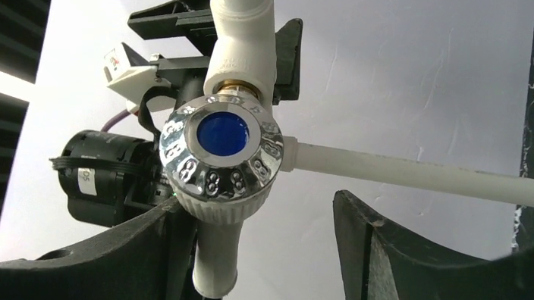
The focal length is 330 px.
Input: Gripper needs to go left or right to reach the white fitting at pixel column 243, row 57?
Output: Left.
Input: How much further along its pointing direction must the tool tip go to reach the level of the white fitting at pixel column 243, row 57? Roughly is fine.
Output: 0.07 m.
